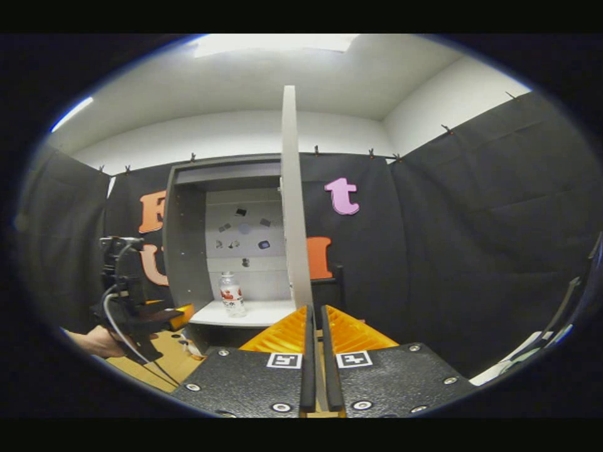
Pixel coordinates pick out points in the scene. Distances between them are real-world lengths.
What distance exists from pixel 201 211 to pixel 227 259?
0.298 meters

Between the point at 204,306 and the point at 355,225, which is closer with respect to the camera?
the point at 204,306

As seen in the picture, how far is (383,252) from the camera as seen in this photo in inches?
37.08

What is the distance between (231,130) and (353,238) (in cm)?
116.0

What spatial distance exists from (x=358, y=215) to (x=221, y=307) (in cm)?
84.9

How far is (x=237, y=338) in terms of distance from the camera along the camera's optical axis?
2.438 ft

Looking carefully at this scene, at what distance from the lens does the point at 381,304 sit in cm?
89.6

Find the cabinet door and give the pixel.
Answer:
[293, 207]

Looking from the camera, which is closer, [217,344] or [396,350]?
[396,350]

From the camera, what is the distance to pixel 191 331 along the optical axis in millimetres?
478

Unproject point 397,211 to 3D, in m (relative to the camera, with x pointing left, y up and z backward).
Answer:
(-0.548, 0.106, -0.994)

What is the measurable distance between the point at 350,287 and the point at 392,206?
0.562 metres

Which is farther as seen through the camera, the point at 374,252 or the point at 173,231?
the point at 374,252

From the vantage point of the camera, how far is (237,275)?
0.863 m

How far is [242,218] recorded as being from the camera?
3.008 feet

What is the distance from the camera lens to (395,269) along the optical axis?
93.5 centimetres

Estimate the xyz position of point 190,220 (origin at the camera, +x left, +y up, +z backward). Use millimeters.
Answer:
(467, 36, -691)

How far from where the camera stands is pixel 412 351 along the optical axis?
0.181ft
